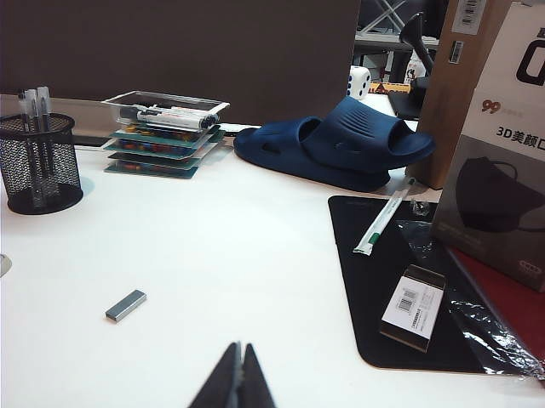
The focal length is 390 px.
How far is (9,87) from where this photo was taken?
741 millimetres

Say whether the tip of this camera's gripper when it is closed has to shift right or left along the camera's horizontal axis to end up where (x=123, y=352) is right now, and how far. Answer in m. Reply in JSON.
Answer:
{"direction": "left", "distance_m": 0.106}

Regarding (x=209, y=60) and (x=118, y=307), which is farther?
(x=209, y=60)

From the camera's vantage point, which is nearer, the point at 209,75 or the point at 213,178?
the point at 213,178

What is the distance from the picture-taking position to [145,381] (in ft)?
0.888

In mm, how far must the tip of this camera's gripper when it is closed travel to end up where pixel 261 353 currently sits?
218

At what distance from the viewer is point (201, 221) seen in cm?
46.7

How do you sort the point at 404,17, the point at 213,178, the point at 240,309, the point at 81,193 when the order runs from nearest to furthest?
1. the point at 240,309
2. the point at 81,193
3. the point at 213,178
4. the point at 404,17

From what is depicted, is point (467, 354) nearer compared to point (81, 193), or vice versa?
point (467, 354)

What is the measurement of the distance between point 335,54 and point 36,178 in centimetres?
51.8

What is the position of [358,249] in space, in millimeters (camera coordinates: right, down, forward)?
(89, 51, 423)

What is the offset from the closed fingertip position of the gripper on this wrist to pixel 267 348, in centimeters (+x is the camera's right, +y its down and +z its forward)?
(0.1, 7.7, 20.7)

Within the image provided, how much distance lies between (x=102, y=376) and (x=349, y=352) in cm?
18.2

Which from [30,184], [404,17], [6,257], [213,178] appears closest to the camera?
[6,257]

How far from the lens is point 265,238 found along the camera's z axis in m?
0.444

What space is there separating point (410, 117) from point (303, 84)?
373 mm

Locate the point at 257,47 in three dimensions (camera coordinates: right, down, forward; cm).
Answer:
(-3.5, -27.9, 69.6)

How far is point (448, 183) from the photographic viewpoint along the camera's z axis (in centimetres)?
42.5

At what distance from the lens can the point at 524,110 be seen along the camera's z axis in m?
0.348

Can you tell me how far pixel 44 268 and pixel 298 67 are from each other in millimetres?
530

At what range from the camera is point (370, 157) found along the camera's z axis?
545 mm

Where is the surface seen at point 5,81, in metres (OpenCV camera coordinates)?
(-0.516, -0.231, 0.735)

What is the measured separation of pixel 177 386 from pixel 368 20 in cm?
387.4

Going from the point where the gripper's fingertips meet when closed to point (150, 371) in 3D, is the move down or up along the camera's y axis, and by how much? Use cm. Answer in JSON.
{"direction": "down", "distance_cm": 8.4}

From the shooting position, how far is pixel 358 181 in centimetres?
57.3

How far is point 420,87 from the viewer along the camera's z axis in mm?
1029

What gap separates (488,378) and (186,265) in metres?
0.278
